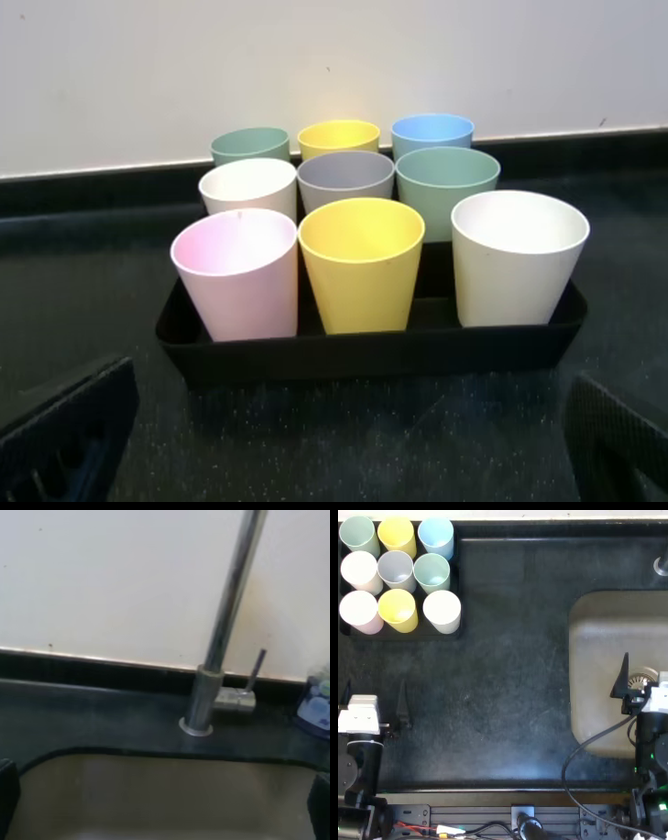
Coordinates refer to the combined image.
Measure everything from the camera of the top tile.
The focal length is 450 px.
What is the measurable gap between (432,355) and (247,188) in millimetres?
201

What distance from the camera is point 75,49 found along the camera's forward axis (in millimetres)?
454

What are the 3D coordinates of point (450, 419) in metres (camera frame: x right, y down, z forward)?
(0.070, 0.100, 0.269)

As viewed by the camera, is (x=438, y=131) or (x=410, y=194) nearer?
(x=410, y=194)

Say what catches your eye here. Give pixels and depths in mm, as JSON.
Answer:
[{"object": "black tray", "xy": [371, 350], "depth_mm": 280}]

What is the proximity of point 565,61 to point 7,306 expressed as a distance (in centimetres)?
58.2

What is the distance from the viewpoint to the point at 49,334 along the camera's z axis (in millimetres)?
347

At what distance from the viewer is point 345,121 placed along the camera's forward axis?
1.574ft

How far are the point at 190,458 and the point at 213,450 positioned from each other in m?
0.014

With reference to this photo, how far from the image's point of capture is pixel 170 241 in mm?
451

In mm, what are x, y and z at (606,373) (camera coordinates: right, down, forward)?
(176, 79, 291)

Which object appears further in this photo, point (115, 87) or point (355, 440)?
point (115, 87)

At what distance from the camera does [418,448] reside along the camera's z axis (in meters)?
0.254

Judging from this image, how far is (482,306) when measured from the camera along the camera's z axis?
28.8 cm

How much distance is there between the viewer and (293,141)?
1.636 feet

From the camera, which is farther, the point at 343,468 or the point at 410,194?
the point at 410,194

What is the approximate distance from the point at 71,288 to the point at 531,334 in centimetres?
37.2

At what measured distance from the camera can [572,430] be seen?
89mm
